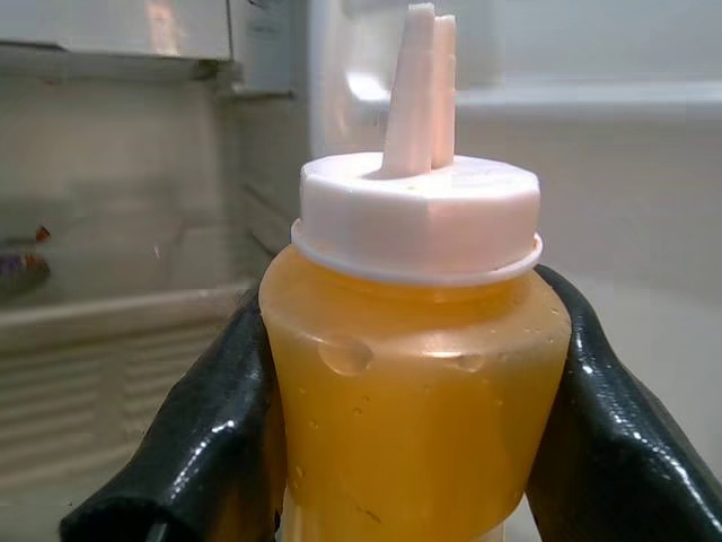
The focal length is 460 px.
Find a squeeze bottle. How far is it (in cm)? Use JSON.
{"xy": [420, 333], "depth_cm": 5.6}
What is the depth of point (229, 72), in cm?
37.7
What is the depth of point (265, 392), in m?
0.06
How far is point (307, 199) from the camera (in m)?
0.07
